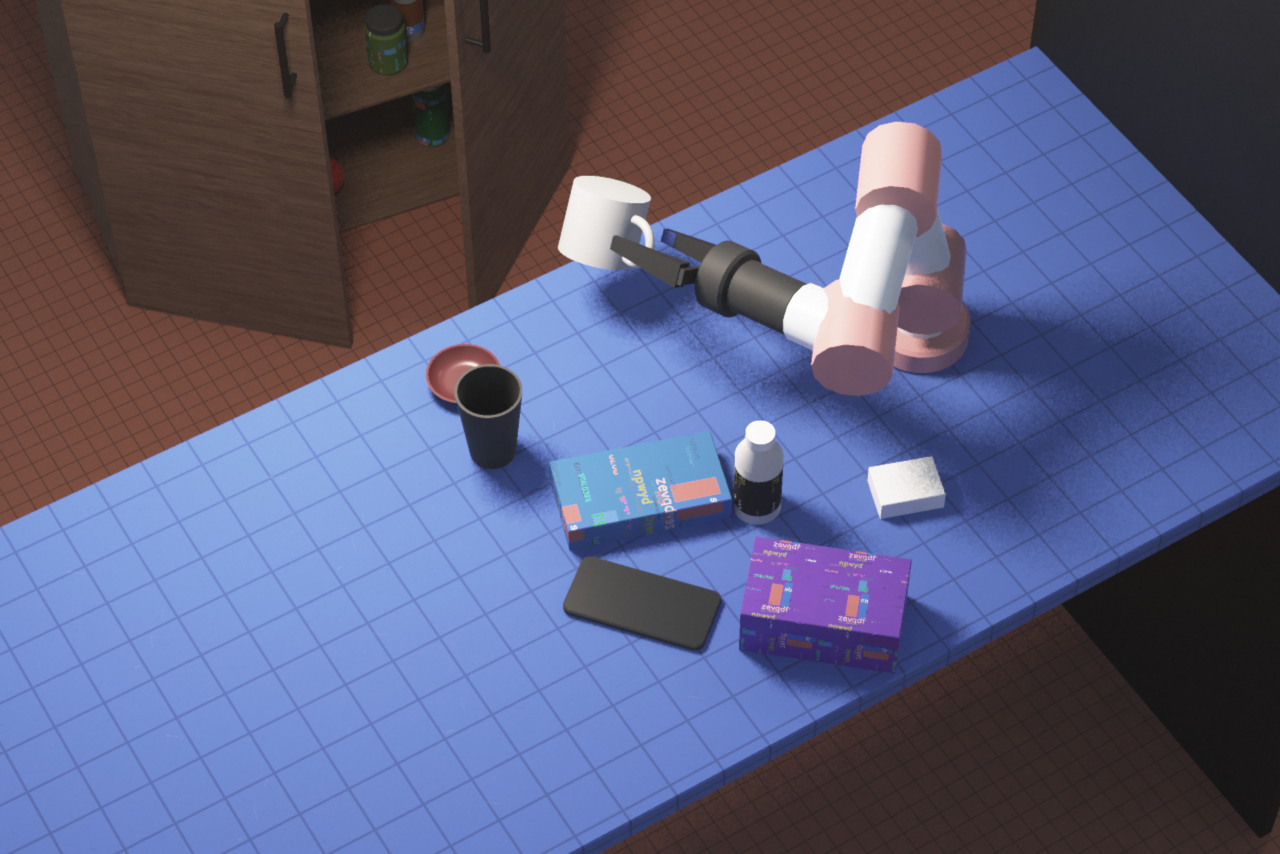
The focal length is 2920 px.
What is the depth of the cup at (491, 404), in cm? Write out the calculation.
Real size ≈ 11.1 cm
Edge pixels: (482, 365), (506, 464)
Size in the image = √((506 − 482)² + (464 − 365)²) = 102 px
Depth = focal length × real size ÷ size in the image = 2920 × 11.1 ÷ 102 = 317.8 cm
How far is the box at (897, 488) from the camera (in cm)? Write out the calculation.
Real size ≈ 7.4 cm
Edge pixels: (872, 493), (940, 481)
Size in the image = √((940 − 872)² + (493 − 481)²) = 69 px
Depth = focal length × real size ÷ size in the image = 2920 × 7.4 ÷ 69 = 313.2 cm
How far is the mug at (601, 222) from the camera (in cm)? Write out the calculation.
Real size ≈ 9.9 cm
Edge pixels: (566, 214), (653, 234)
Size in the image = √((653 − 566)² + (234 − 214)²) = 89 px
Depth = focal length × real size ÷ size in the image = 2920 × 9.9 ÷ 89 = 324.8 cm
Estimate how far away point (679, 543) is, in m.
3.060
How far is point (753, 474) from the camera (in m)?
3.005
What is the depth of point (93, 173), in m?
4.358
